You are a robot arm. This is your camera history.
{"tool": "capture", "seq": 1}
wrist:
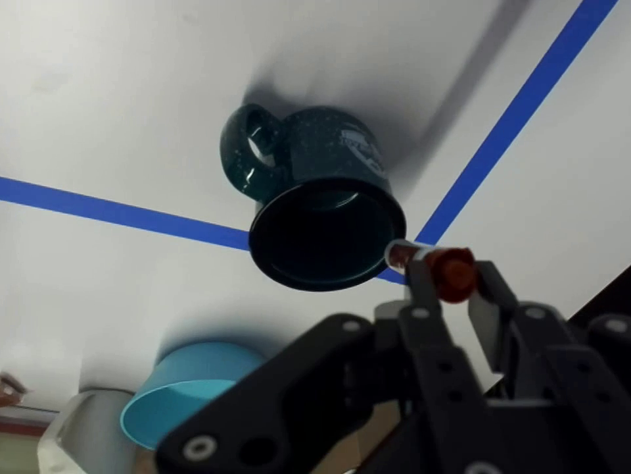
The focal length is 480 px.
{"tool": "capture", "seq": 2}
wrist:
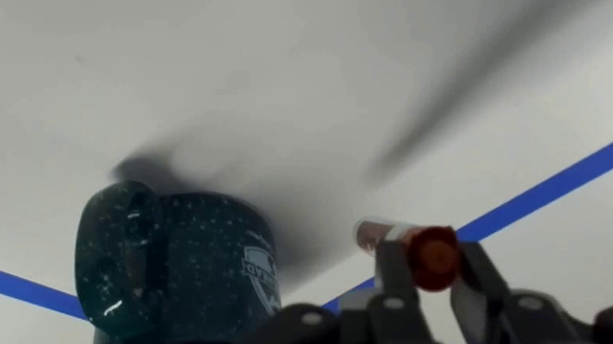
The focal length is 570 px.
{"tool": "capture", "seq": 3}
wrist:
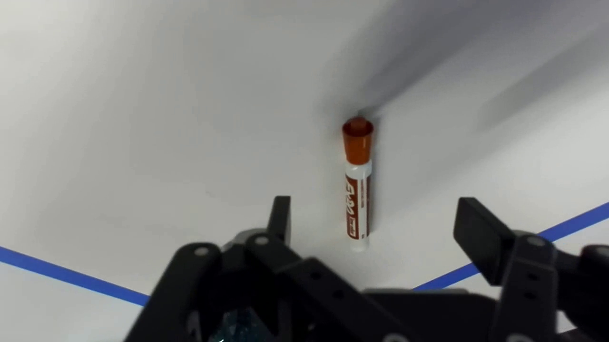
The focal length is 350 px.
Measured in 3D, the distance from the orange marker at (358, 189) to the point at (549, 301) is 157mm.
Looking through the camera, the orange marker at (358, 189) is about 238mm away.
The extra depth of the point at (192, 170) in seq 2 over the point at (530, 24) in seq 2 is 44mm.
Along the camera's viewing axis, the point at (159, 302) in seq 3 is 89mm out.
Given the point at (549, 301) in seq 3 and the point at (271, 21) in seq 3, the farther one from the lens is the point at (271, 21) in seq 3.
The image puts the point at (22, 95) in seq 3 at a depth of 190mm.
